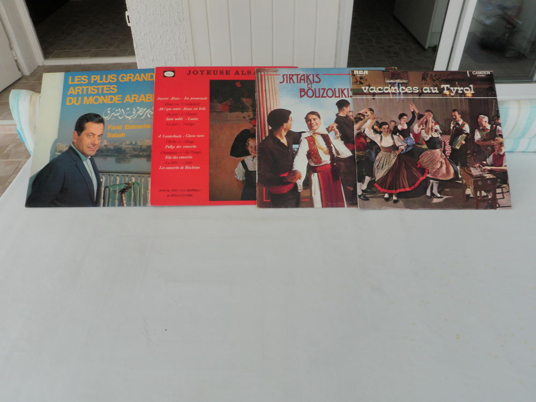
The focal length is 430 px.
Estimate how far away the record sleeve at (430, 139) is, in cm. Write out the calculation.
Edge pixels: (354, 139), (503, 139)
Actual span ≈ 31.5 cm
Span in pixels = 503 − 354 = 149 px
Distance = focal length × actual span ÷ span in pixels = 430 × 31.5 ÷ 149 = 90.9 cm
